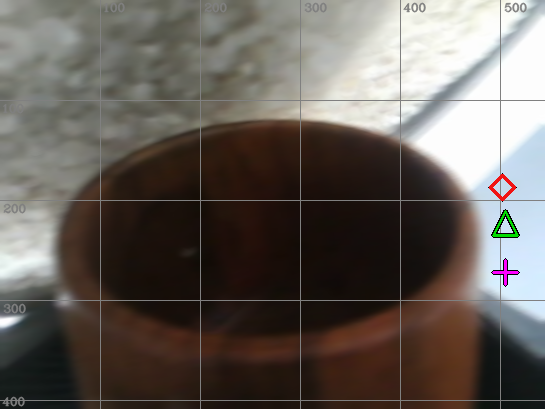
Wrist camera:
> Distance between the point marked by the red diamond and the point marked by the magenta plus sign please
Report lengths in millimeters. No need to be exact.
90 mm
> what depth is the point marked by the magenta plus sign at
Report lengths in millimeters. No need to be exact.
448 mm
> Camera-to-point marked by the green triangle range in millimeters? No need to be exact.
450 mm
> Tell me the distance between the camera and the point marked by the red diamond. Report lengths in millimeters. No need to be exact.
450 mm
